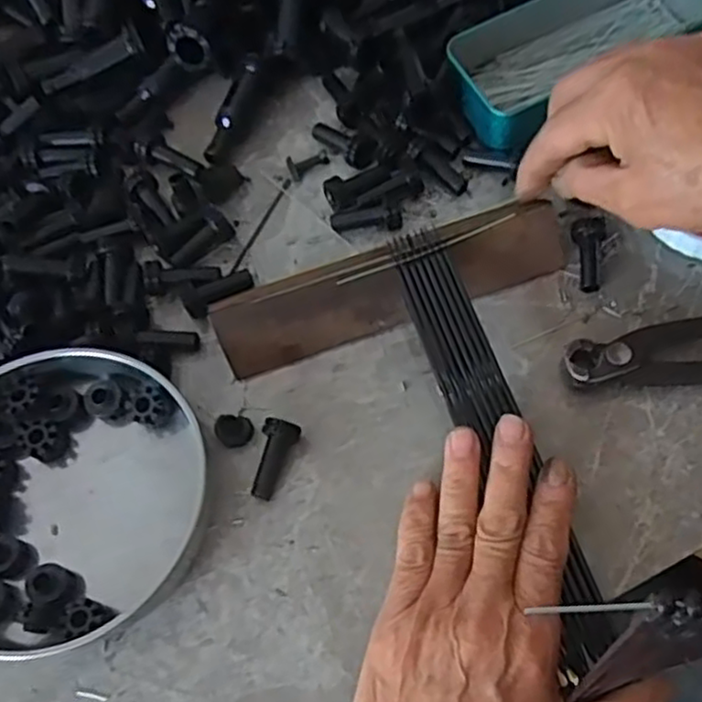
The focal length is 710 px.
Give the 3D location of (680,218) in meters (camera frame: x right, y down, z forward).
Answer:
(0.138, -0.055, 0.294)

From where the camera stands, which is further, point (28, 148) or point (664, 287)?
point (28, 148)

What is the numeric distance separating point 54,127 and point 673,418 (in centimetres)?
38.7

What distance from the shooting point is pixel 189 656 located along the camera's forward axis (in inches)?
12.18

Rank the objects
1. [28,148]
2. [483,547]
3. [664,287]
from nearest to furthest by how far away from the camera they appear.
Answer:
[483,547], [664,287], [28,148]

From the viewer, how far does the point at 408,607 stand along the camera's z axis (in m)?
0.28

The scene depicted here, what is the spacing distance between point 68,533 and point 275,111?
27.3 cm

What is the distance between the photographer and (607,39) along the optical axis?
44.4cm

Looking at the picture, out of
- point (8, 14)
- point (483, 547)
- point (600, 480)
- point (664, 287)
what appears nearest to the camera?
point (483, 547)

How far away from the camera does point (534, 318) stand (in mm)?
368

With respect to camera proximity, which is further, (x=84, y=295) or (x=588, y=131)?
(x=84, y=295)

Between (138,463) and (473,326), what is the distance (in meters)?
0.18

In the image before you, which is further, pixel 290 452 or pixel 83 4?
pixel 83 4

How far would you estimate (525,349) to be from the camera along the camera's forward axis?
1.175 ft

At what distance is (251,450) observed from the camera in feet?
1.15

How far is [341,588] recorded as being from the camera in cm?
31.3

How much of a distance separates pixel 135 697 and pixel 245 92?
33.2cm

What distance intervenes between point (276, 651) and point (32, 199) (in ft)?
0.92

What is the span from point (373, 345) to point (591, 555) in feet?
0.50

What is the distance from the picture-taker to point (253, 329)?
14.33 inches

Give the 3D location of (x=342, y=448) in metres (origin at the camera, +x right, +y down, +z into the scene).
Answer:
(-0.003, 0.048, 0.346)

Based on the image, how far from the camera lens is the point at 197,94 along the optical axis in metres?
0.48

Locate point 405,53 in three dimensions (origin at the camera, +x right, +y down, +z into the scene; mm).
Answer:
(33, -165, 425)
